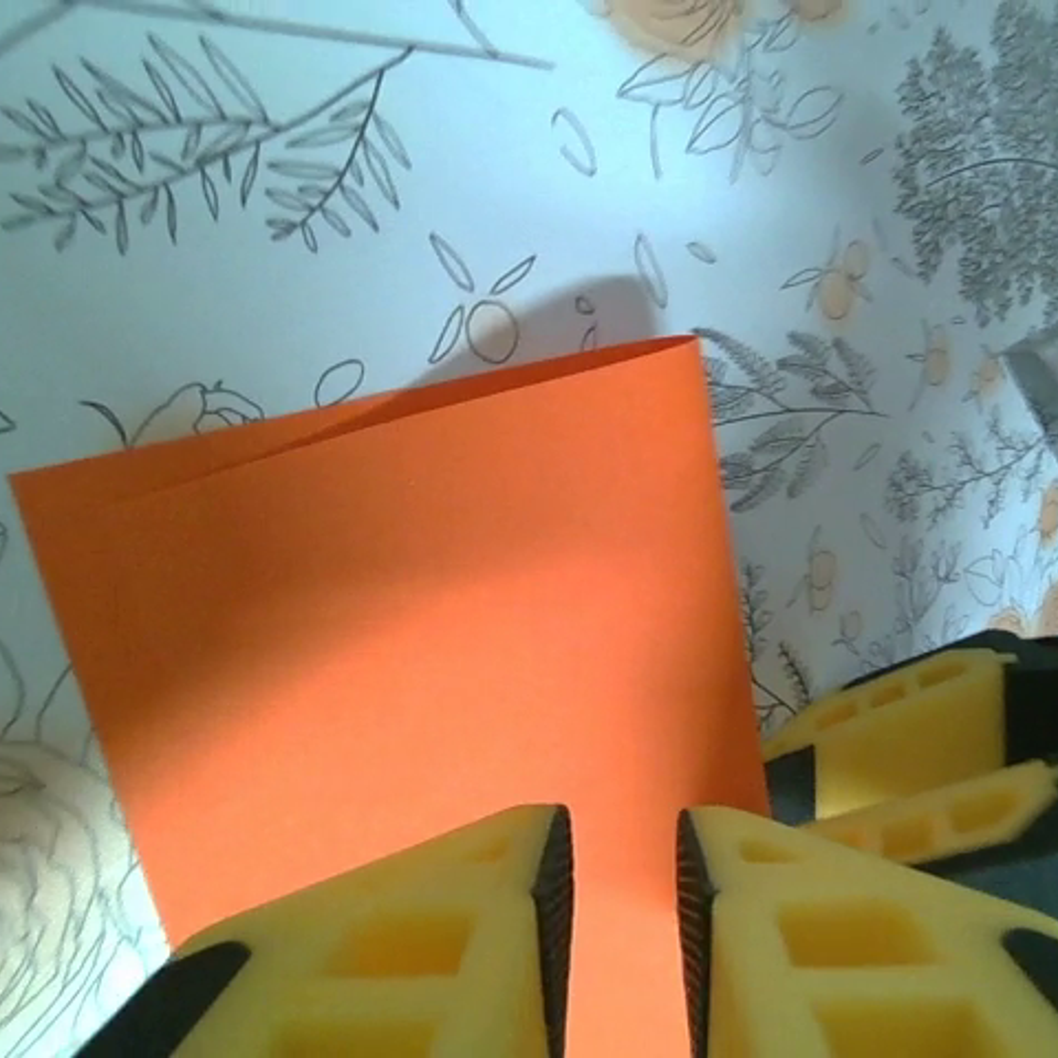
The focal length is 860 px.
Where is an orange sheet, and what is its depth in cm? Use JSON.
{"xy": [364, 627], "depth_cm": 11.7}
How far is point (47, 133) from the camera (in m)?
0.09
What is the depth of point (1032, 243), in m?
0.25
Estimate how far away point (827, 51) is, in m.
0.17
